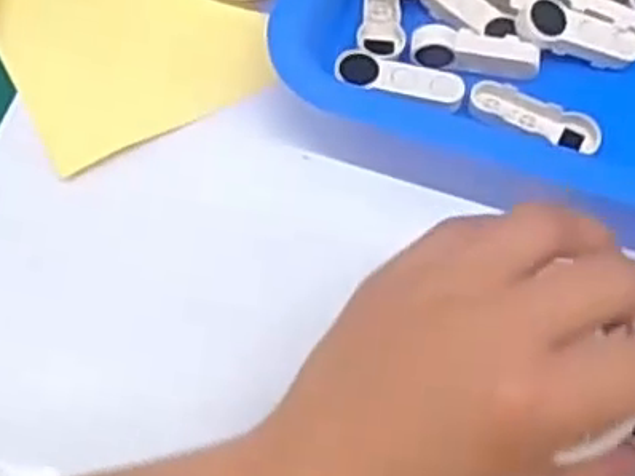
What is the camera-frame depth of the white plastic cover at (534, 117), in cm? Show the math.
Edge pixels: (470, 90), (601, 143)
True size parallel to the image plane ≈ 5.5 cm
Apparent size = √((601 - 470)² + (143 - 90)²) = 141 px
Focal length ≈ 930 px
Distance from the camera = focal length · true size / apparent size = 930 · 5.5 / 141 = 36.3 cm
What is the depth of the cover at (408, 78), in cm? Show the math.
Edge pixels: (336, 62), (465, 94)
True size parallel to the image plane ≈ 5.2 cm
Apparent size = √((465 - 336)² + (94 - 62)²) = 133 px
Distance from the camera = focal length · true size / apparent size = 930 · 5.2 / 133 = 36.4 cm
